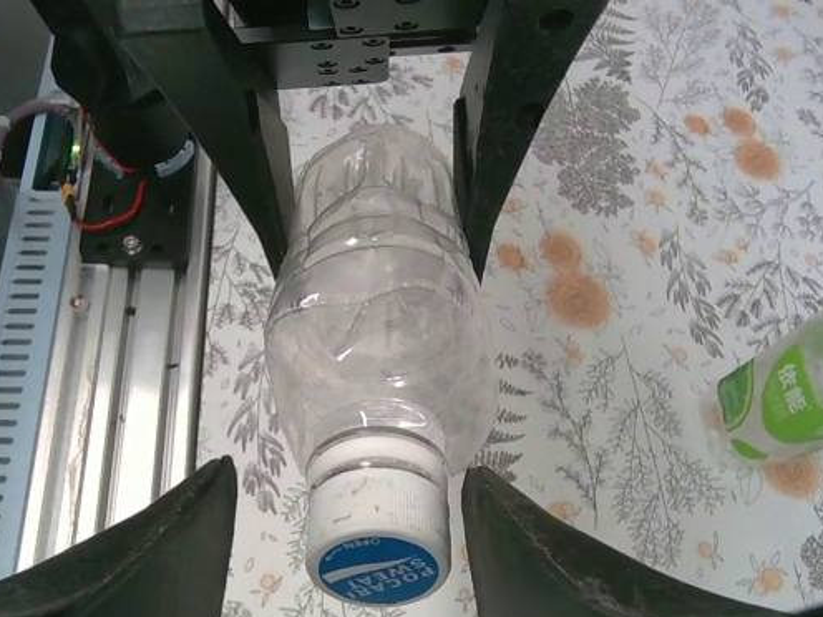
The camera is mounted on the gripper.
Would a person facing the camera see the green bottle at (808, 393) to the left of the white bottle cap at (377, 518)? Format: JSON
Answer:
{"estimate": "yes"}
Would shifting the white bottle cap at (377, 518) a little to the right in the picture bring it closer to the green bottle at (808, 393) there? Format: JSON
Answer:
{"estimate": "yes"}
